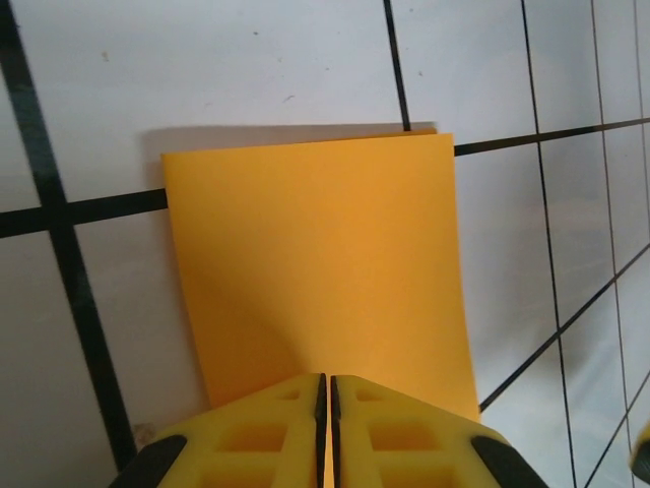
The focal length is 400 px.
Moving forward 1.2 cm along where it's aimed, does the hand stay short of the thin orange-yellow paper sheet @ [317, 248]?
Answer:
yes
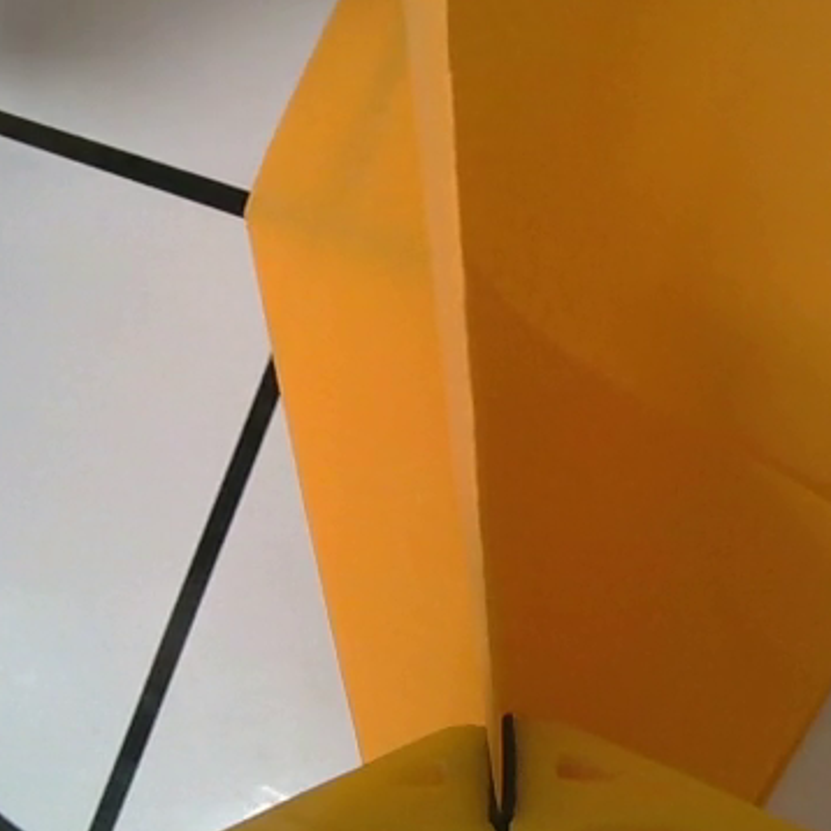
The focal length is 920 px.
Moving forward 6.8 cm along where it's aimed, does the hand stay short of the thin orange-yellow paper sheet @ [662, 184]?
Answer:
no
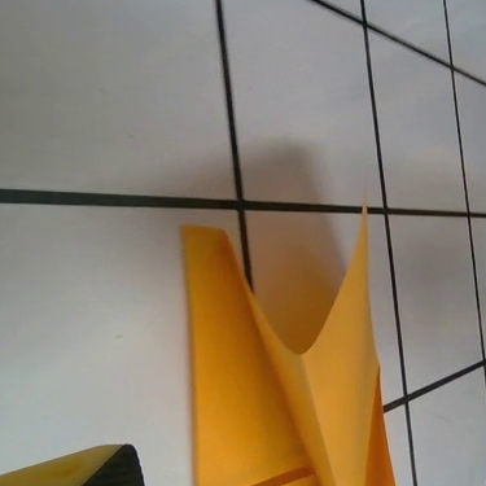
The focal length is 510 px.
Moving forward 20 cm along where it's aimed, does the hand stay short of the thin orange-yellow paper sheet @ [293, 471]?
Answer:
no
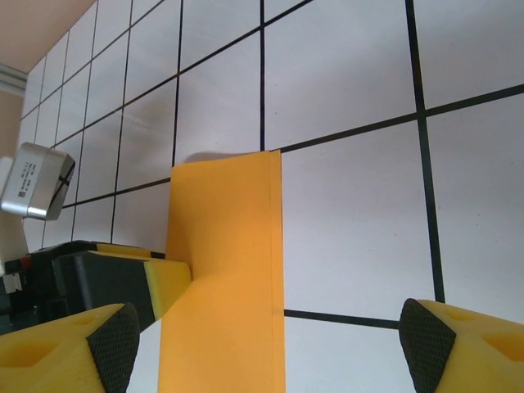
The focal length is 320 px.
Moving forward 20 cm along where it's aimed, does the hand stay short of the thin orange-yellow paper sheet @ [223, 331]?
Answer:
no
